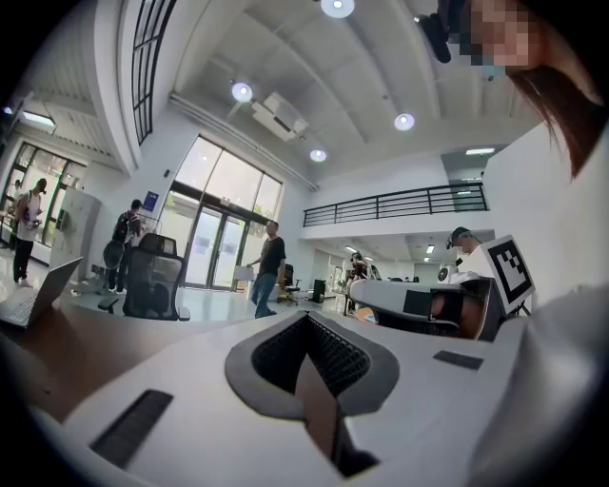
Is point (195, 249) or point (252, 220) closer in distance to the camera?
point (195, 249)

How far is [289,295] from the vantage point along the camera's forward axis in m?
4.50

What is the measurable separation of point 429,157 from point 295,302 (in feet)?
20.52

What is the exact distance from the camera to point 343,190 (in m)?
5.02

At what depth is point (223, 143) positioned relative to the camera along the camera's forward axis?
356.3 cm

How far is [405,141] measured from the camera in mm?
3751

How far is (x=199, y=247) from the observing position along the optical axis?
11.517ft

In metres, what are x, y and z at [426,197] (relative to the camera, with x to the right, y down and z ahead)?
(3.253, -1.212, 3.105)

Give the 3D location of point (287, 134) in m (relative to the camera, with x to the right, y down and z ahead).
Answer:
(-0.561, -3.376, 3.861)

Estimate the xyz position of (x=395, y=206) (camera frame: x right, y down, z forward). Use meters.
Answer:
(2.569, -1.019, 3.678)

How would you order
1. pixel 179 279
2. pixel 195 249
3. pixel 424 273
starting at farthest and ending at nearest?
pixel 424 273
pixel 195 249
pixel 179 279

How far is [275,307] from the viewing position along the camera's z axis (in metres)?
3.50

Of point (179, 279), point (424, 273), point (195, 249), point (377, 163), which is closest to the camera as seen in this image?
point (179, 279)

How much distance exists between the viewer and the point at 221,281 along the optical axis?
155.00 inches

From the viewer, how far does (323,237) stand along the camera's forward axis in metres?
4.97

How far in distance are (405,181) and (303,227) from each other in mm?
3971

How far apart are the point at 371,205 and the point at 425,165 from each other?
2161mm

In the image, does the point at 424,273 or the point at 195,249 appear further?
the point at 424,273

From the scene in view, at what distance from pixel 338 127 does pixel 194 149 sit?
4.62 metres

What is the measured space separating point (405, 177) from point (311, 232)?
3679mm

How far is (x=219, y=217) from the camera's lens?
3916 mm

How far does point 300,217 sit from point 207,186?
11.533 feet
